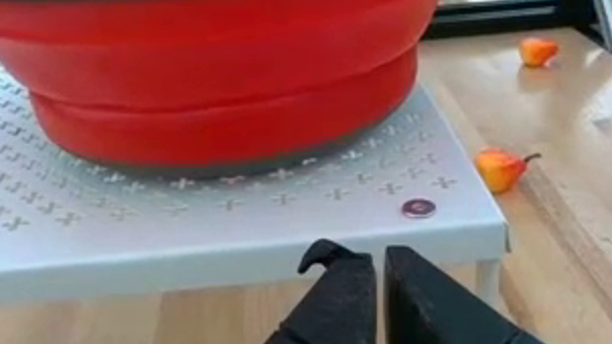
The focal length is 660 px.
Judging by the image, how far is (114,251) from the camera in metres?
0.187

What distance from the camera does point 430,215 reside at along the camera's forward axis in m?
0.190

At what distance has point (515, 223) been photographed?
42.2cm

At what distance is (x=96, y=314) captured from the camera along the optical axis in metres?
0.372

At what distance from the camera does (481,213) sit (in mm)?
188

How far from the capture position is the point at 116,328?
360mm

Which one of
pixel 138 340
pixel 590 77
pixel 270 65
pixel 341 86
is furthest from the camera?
pixel 590 77

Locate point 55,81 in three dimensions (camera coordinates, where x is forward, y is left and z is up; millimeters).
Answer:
(185, 71, 26)

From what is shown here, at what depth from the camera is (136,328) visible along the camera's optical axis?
0.360 m

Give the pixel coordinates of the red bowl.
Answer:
[236,25]

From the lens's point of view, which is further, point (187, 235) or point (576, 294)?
point (576, 294)

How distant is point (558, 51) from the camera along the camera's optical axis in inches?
27.70

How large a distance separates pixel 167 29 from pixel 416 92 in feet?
0.430

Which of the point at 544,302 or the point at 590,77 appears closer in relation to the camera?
the point at 544,302

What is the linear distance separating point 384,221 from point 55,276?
0.309 ft

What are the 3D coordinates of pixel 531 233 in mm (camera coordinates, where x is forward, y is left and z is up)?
(411, -142, -39)

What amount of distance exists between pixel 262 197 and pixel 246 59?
0.165 feet

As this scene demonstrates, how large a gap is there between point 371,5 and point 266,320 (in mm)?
224
